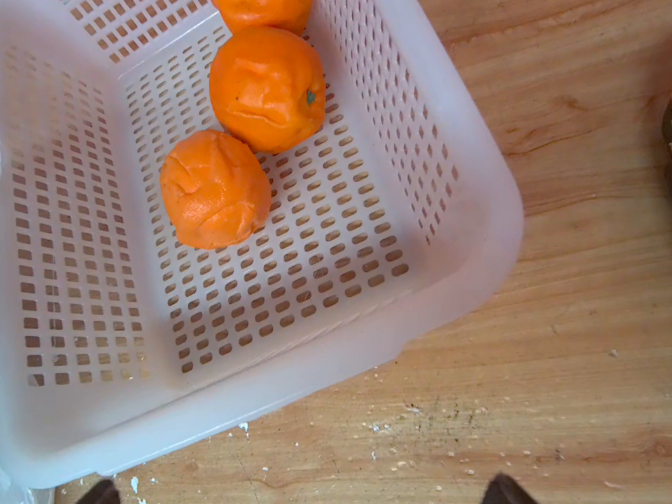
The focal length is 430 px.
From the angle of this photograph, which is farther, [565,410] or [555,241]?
[555,241]

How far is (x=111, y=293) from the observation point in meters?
0.286

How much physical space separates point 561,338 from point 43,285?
0.299 meters

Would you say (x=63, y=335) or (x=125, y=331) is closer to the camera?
(x=63, y=335)

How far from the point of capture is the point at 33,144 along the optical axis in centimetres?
28.2

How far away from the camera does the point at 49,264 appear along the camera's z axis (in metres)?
0.255

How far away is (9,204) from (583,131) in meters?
0.351

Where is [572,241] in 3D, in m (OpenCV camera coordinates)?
(0.133, -0.006, 0.253)

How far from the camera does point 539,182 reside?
0.874 feet

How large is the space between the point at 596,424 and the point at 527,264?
0.084 meters

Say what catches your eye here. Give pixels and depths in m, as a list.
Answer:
- white perforated basket (223, 415): 0.170 m

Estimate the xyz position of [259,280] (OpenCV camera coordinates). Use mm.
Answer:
(-54, 18, 295)

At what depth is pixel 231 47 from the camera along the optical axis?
262mm

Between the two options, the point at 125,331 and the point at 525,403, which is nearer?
the point at 525,403

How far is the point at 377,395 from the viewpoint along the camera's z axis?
25.8cm

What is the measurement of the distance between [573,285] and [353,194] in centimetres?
13.9

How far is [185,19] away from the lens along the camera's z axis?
370mm

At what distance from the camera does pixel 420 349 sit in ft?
0.850
